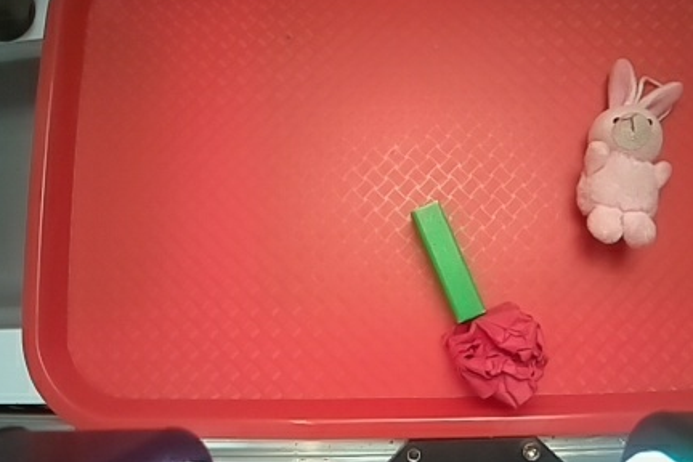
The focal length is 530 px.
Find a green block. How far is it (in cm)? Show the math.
Pixel: (446, 262)
Edge pixels: (423, 205), (472, 319)
Apparent span = sqrt((472 - 423)^2 + (319 - 205)^2) = 124 px
True span: about 6.4 cm
Depth = focal length * true span / apparent span = 530 * 6.4 / 124 = 27.4 cm
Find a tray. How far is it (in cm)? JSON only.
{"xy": [236, 202], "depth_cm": 30.9}
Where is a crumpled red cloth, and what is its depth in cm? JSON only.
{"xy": [496, 353], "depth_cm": 26.4}
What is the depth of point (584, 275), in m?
0.294
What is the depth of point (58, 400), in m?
0.293
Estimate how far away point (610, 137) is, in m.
0.269
